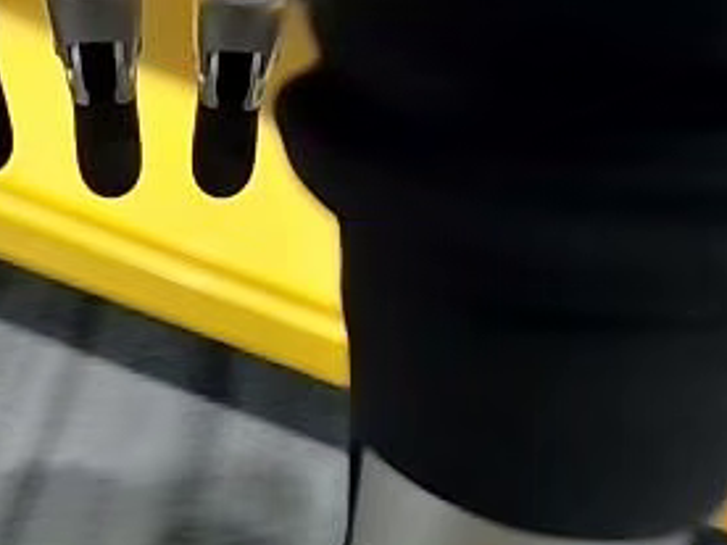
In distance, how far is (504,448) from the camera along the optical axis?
8.3 centimetres

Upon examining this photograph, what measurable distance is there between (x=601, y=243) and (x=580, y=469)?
0.027 meters

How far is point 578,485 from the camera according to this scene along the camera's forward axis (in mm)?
84

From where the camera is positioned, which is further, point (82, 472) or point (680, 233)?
point (82, 472)

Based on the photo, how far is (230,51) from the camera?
0.147 m

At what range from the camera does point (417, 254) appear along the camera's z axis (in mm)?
73

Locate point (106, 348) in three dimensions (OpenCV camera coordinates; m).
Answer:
(-0.202, 0.059, 0.601)

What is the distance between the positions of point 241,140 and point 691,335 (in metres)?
0.107

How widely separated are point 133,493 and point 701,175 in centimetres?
54.3

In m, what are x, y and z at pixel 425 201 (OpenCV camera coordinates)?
(0.005, -0.006, 0.069)

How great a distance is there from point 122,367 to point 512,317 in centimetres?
56.4

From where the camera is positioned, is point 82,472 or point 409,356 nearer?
point 409,356

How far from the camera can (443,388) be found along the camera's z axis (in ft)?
0.267

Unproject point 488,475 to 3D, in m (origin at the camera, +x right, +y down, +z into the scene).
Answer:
(0.013, 0.022, 0.086)

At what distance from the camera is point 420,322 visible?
7.8 centimetres

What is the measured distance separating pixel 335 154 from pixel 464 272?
0.015 metres

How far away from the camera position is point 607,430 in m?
0.079

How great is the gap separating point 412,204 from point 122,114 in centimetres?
10.4

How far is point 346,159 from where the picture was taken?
72 mm

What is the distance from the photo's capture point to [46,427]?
548 mm
